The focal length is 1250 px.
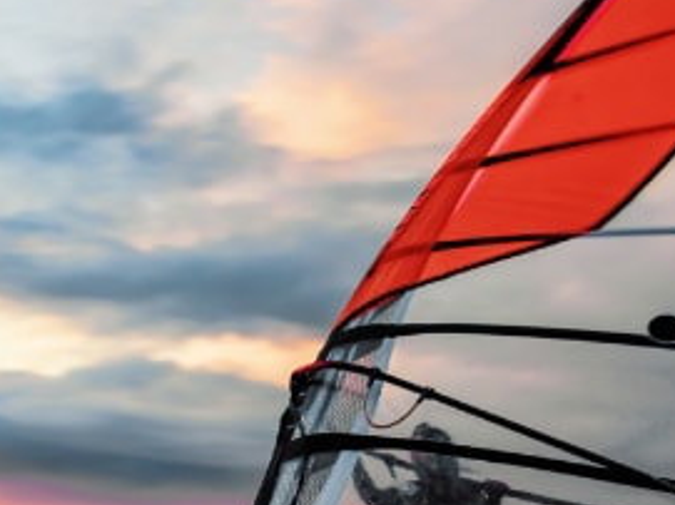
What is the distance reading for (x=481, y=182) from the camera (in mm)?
8769

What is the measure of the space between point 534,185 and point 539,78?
2.60ft

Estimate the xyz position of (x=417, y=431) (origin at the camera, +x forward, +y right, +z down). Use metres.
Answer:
(8.24, 0.52, 1.18)

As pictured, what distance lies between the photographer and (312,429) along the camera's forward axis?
341 inches

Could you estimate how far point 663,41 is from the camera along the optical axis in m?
8.75

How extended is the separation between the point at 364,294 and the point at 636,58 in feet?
8.08

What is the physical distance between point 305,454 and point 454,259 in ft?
5.51

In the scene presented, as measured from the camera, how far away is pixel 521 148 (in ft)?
28.6

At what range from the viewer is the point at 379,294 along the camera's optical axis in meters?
8.85

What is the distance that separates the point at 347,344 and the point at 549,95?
2202mm

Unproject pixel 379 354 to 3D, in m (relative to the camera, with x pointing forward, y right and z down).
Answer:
(8.74, 0.29, 0.71)

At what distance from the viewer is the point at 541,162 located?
28.4 feet

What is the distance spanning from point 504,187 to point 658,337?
1439 mm

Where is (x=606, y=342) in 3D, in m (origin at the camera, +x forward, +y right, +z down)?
(8.24, 1.73, 0.59)

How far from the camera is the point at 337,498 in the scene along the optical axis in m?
8.32

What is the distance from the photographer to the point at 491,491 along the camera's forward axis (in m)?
8.12

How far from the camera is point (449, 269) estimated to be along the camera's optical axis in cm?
861

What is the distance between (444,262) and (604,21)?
1977mm
